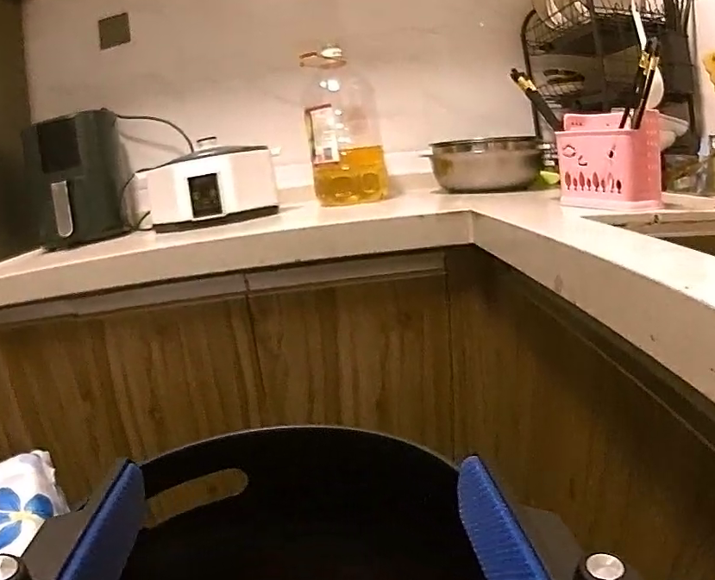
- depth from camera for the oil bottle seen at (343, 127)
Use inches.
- 40.9 in
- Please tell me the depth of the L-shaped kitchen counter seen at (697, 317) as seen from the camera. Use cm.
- 23.1 cm
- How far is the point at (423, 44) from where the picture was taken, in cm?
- 120.8 cm
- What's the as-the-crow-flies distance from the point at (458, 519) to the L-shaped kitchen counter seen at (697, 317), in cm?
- 16.6 cm
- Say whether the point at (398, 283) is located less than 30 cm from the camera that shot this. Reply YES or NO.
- NO
